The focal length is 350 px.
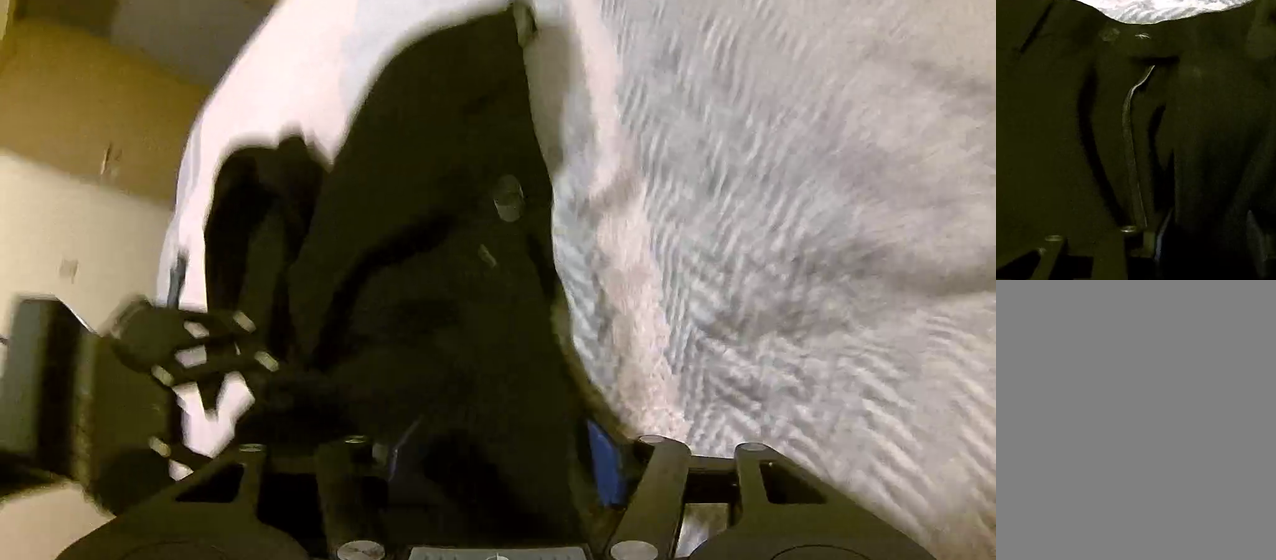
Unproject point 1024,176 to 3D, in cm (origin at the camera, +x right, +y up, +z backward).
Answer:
(-5.8, -1.8, -17.1)

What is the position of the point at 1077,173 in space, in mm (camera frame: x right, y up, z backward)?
(-29, -16, -165)

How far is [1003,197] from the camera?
0.169 meters

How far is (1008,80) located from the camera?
20.4cm

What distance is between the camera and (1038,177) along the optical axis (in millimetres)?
169

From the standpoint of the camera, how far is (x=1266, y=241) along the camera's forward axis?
100 mm

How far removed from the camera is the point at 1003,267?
87 mm

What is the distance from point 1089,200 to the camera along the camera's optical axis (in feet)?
0.520

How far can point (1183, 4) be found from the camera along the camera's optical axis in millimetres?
243

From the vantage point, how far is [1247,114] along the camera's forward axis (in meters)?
0.155

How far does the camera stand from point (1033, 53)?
8.26 inches
